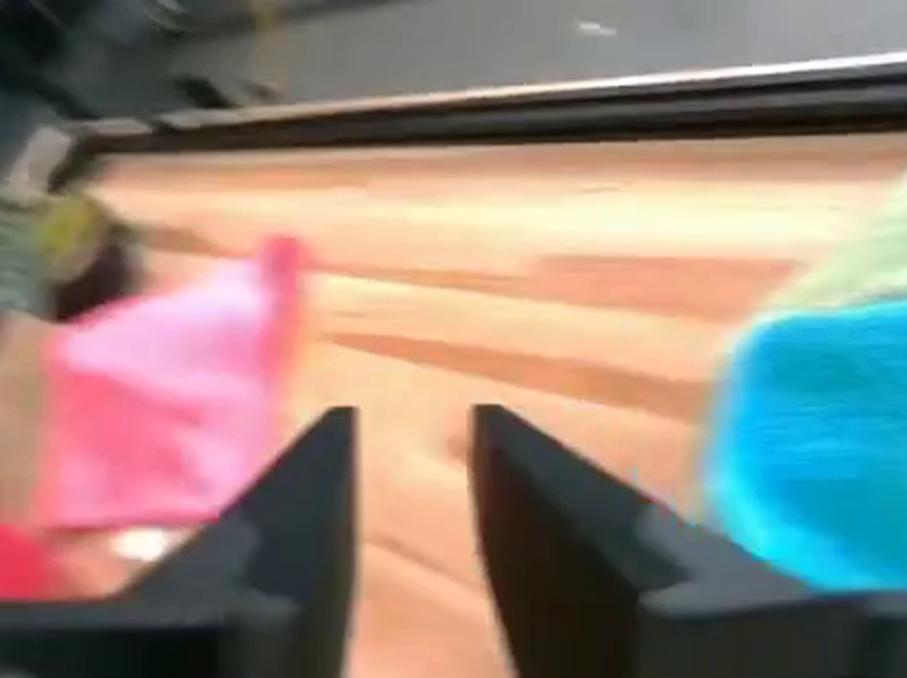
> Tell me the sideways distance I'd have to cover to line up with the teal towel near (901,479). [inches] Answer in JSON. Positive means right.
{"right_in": 5.6}
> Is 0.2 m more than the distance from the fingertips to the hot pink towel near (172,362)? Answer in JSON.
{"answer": false}
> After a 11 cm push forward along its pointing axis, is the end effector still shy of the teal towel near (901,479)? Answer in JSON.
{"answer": false}
